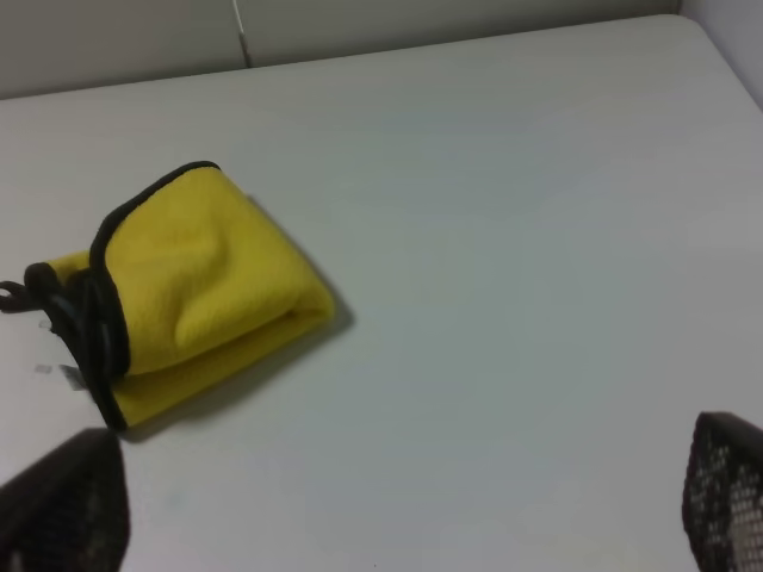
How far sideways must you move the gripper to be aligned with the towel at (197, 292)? left by 107 millimeters
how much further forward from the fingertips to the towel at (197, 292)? approximately 281 millimeters
